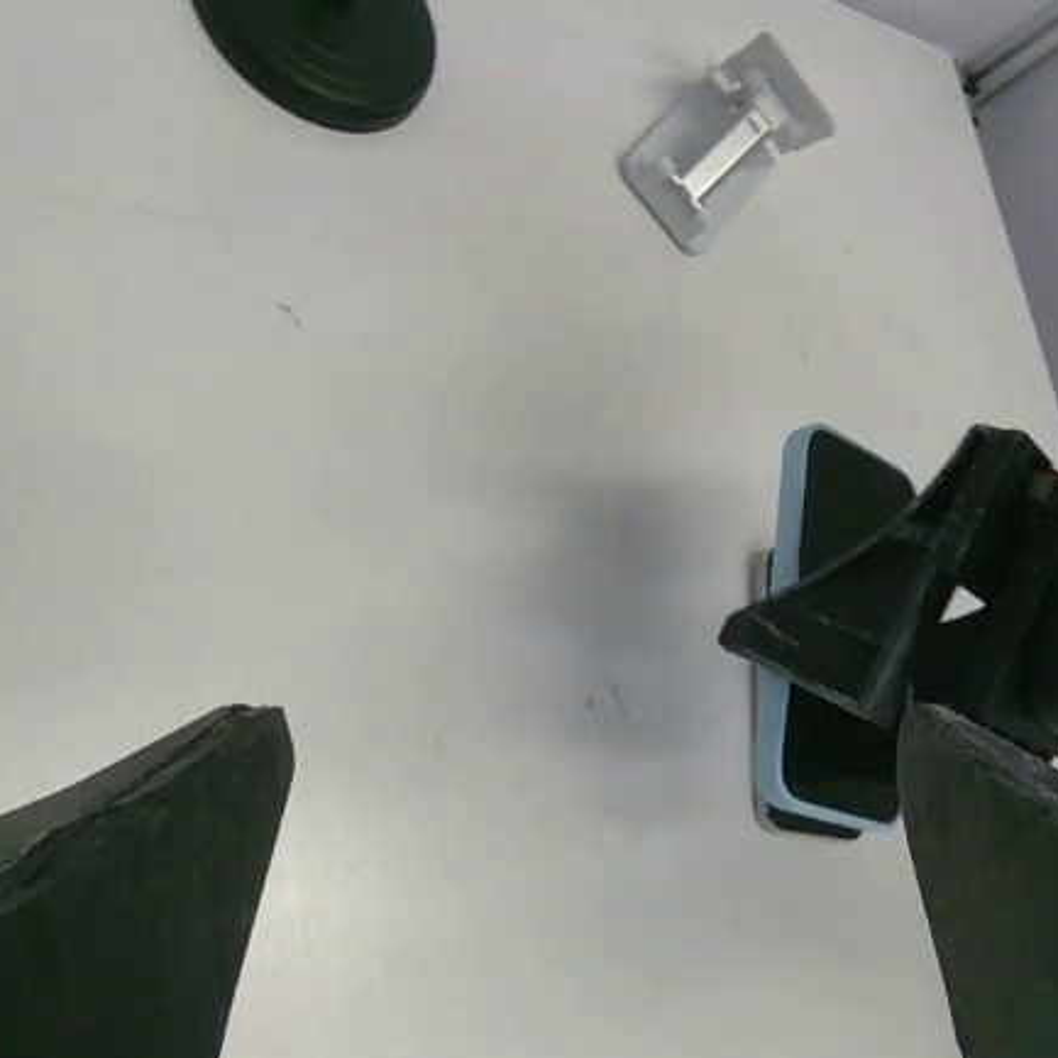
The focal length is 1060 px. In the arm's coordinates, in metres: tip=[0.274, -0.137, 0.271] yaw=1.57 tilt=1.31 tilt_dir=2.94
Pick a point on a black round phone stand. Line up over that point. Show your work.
Black round phone stand: pixel (335, 54)
Spot straight below the gripper: (119, 875)
Error right in the picture ≈ 0.027 m
Error up in the picture ≈ 0.350 m
Picture right, in the arm's axes = (cos(yaw), sin(yaw)) = (cos(1.57), sin(1.57)) = (0.001, 1.000)
Picture up, in the arm's axes = (-sin(yaw), cos(yaw)) = (-1.000, 0.001)
Move = error right × picture right + error up × picture up = 0.027 × (0.001, 1.000) + 0.350 × (-1.000, 0.001) = (-0.350, 0.027) m
Target = tip + move = (0.274, -0.137) + (-0.350, 0.027) = (-0.076, -0.110) m
Length of the move = √((-0.350)² + 0.027²) = 0.351 m
Already lined up (within 0.02 m)? 0.351 ≥ 0.02, so no
